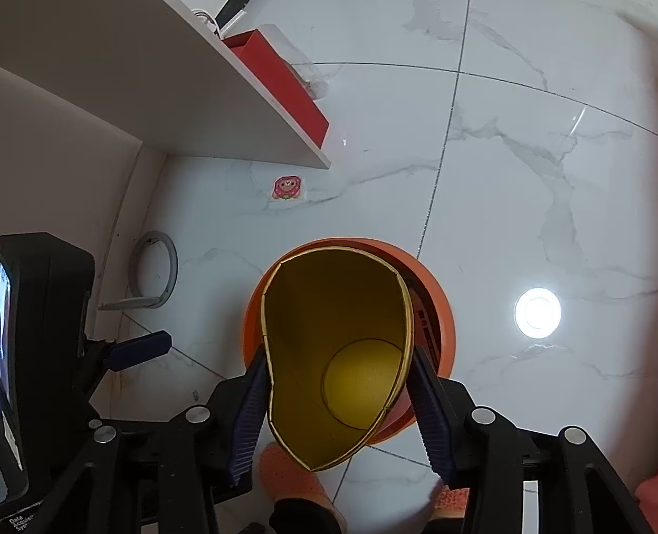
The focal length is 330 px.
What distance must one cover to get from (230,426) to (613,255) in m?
0.657

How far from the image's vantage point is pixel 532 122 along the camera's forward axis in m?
0.517

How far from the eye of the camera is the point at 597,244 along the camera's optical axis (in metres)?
0.445

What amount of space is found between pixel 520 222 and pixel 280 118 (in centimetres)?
44.6

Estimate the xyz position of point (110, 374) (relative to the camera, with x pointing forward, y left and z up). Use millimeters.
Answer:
(822, 696, -337)

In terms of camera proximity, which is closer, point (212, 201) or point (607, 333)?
point (607, 333)

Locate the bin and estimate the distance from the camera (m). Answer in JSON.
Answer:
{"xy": [437, 316], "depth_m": 0.280}

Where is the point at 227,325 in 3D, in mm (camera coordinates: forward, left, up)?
(689, 226, -129)

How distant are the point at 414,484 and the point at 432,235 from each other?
0.470 metres

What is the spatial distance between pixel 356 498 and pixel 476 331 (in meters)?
0.407

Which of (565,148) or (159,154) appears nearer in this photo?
(565,148)

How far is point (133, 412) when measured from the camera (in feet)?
2.546

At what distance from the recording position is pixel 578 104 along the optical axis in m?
0.478

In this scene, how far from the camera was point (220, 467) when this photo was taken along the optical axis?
6.0cm

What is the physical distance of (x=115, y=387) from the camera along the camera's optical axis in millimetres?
820

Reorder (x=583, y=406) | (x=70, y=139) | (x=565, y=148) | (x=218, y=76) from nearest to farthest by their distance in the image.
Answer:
(x=218, y=76)
(x=583, y=406)
(x=565, y=148)
(x=70, y=139)

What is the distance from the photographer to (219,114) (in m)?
0.492

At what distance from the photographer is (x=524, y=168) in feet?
1.690
